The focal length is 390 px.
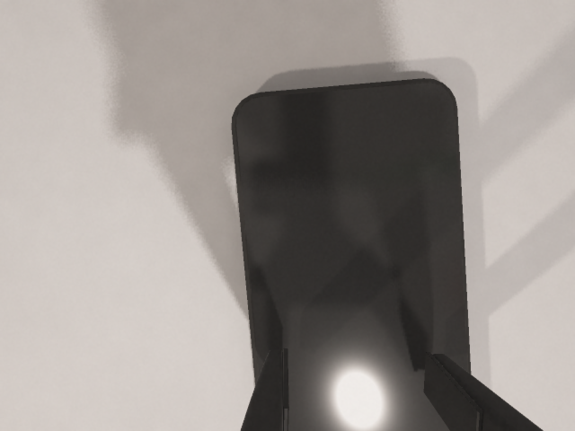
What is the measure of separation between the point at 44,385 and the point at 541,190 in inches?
7.83

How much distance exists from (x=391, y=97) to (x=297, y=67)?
35mm

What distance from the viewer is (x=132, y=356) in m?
0.146

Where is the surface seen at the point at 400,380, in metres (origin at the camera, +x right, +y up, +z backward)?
(0.040, -0.059, -0.138)

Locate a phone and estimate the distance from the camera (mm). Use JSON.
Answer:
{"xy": [354, 247], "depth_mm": 134}

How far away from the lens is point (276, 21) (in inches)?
5.39

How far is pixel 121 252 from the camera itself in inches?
5.63

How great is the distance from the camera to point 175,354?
0.146m

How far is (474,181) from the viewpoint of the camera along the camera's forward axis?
14.1 centimetres

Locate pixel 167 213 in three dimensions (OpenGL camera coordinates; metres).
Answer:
(-0.044, 0.001, -0.142)

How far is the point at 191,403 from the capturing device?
0.147 meters

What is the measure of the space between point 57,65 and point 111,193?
4.9cm

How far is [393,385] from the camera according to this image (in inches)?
5.43

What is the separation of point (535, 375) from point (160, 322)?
14.2 cm

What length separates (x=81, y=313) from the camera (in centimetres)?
14.5
